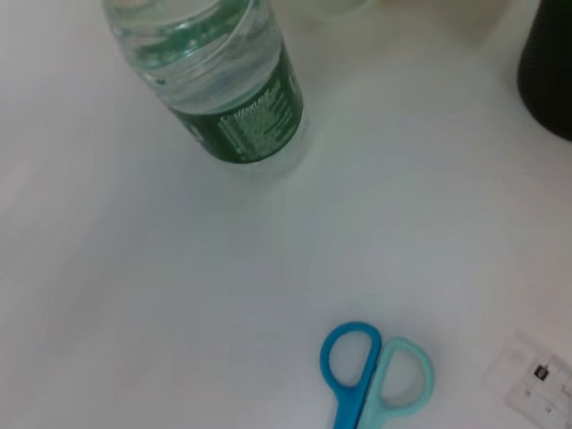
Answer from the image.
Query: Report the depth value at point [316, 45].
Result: 0.315 m from the camera.
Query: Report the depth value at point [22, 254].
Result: 0.313 m from the camera.
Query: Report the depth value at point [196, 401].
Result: 0.268 m from the camera.
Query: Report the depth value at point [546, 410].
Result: 0.236 m from the camera.
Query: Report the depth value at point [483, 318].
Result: 0.253 m from the camera.
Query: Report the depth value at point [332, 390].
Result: 0.257 m from the camera.
